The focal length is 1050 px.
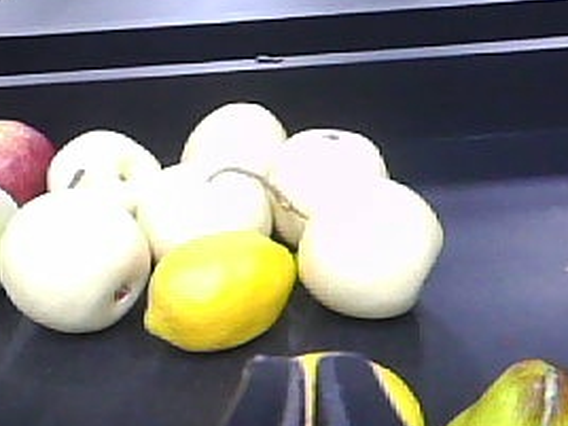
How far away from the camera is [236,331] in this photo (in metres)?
0.589

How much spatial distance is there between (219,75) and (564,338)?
0.354m

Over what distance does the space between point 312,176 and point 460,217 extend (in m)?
0.127

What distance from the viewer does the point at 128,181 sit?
0.697 meters

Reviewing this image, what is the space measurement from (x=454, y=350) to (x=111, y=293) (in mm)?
199

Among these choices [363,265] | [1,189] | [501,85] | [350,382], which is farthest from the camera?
[501,85]

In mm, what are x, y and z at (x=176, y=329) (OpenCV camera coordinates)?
(-59, 65, 583)

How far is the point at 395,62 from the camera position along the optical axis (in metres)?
0.812

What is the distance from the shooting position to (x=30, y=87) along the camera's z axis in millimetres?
817

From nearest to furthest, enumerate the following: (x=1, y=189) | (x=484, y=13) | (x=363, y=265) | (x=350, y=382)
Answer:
(x=350, y=382), (x=363, y=265), (x=1, y=189), (x=484, y=13)

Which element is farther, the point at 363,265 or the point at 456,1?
the point at 456,1

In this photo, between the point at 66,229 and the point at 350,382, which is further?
the point at 66,229

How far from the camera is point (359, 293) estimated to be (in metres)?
0.592

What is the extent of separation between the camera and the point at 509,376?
1.432 feet

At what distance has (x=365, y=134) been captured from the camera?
841mm

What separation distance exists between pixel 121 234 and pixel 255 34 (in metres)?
0.345

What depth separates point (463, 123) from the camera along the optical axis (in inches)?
33.00

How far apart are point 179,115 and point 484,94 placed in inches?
9.56

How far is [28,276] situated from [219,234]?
0.111m

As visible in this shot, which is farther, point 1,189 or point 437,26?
point 437,26

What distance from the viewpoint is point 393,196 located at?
23.92 inches

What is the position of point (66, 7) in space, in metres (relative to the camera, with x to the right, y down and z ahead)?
(-0.256, -0.242, 1.232)

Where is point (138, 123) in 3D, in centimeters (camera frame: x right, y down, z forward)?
(-11.6, -7.1, 83.3)
